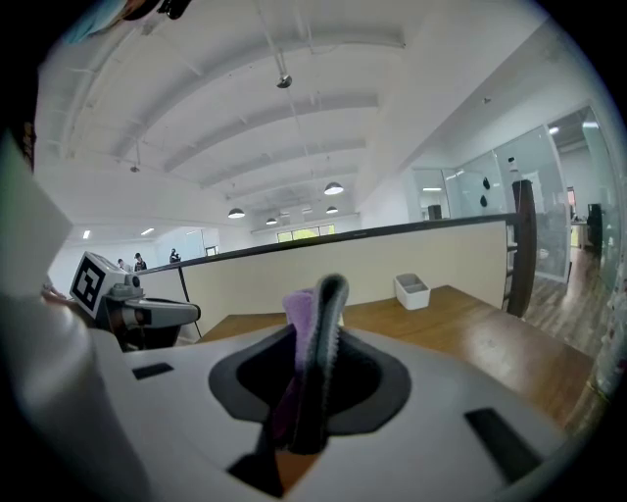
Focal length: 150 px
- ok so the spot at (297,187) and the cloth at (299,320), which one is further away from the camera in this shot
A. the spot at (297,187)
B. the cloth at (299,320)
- A.
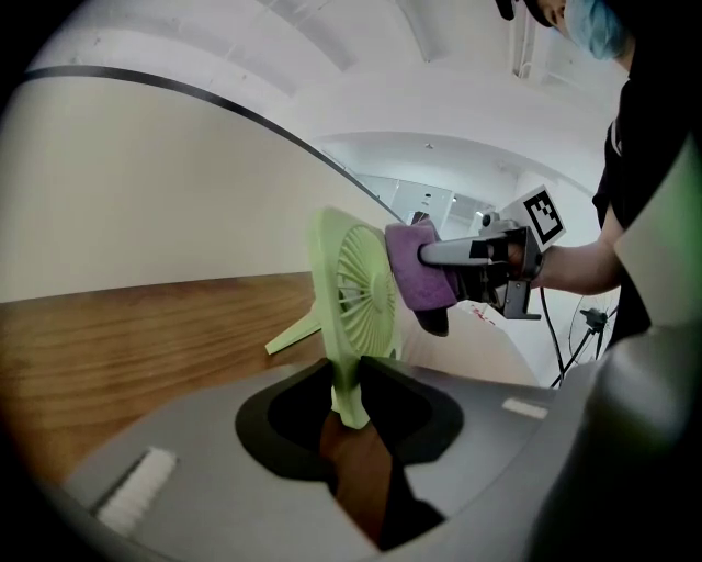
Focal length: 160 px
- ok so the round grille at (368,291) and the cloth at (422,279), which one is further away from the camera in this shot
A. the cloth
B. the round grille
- A.
